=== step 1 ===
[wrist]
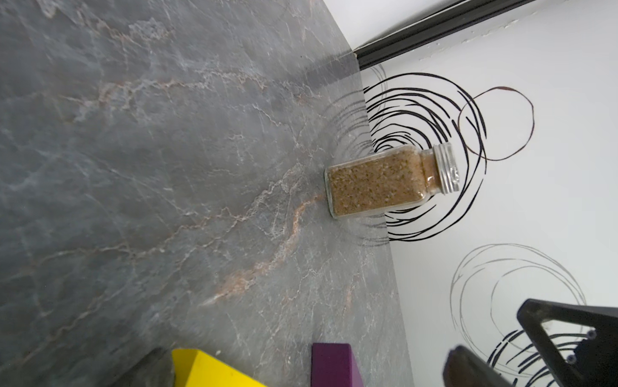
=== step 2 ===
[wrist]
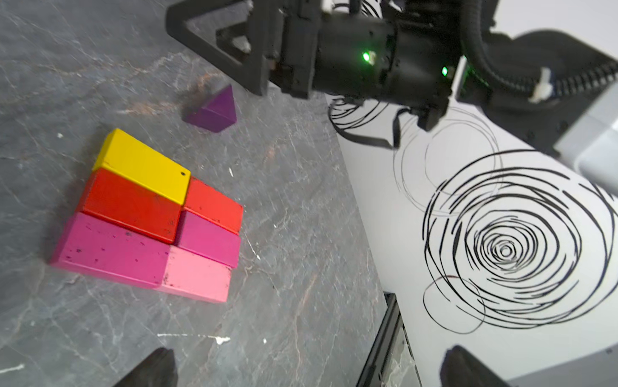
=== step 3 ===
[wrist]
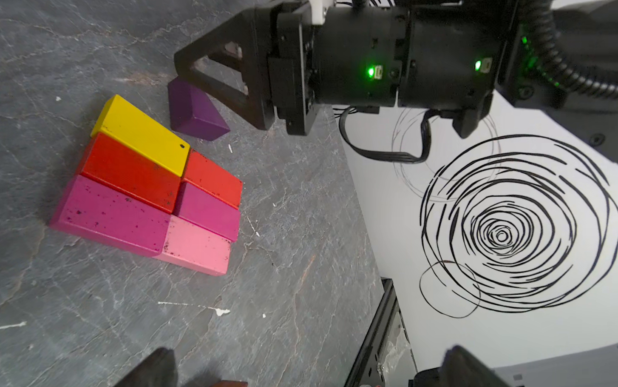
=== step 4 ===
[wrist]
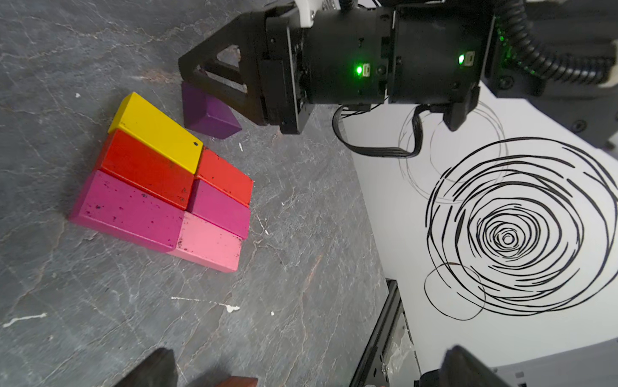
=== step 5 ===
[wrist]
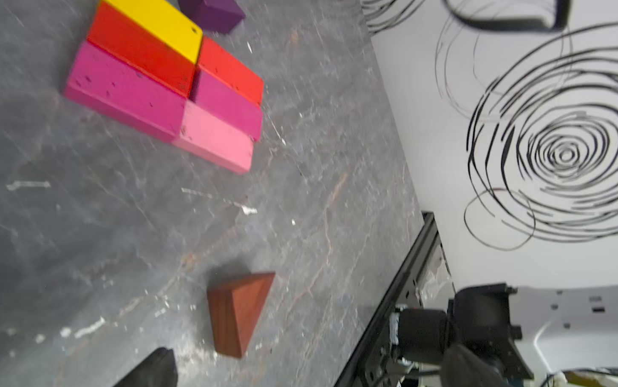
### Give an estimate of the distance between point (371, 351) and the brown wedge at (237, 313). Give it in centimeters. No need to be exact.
21 cm

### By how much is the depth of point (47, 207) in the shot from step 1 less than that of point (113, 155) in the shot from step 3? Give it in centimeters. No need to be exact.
10 cm

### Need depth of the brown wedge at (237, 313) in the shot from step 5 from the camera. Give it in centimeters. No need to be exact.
18 cm

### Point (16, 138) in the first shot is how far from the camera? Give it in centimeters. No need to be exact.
8 cm

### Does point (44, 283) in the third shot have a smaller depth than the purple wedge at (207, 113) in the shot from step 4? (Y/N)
Y

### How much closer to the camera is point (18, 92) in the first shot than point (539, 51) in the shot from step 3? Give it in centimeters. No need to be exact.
5 cm

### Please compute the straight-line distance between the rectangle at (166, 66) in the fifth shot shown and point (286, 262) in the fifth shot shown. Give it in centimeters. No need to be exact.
17 cm

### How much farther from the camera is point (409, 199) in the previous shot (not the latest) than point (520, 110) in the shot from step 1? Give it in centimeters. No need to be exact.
12 cm

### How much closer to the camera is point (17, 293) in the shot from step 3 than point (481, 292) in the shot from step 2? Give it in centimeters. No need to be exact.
44 cm

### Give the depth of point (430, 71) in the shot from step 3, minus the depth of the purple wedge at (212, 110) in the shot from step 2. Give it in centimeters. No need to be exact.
-10 cm

